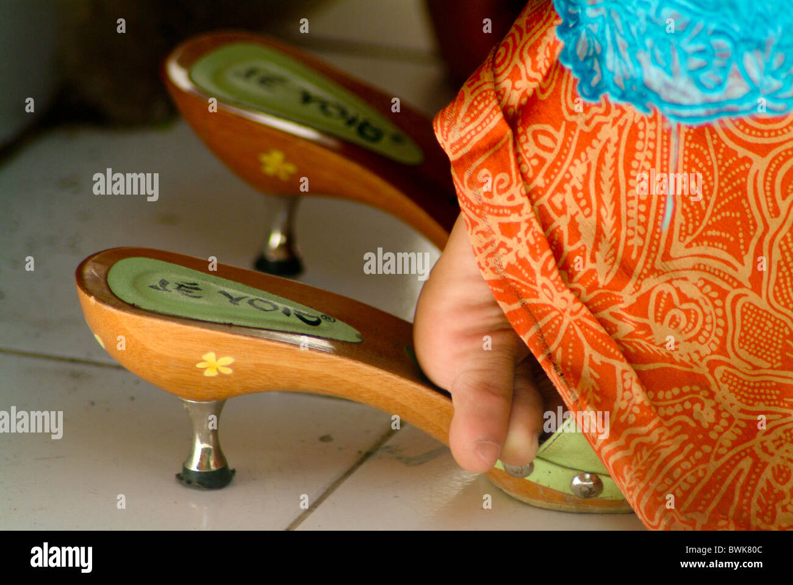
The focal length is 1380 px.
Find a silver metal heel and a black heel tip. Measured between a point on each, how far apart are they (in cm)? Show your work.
Silver metal heel: pixel (205, 448), depth: about 51.3 cm
Black heel tip: pixel (206, 478), depth: about 51.6 cm
Difference across the image: about 1.2 cm
Depth difference = 51.6 - 51.3 = 0.3 cm
Distance = sqrt(difference across the image^2 + depth difference^2) = sqrt(1.2^2 + 0.3^2) = 1.2 cm
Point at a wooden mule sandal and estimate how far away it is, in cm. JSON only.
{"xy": [290, 355], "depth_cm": 49.0}
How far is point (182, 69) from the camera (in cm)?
64.6
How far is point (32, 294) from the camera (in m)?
0.641
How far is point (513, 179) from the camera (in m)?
0.467
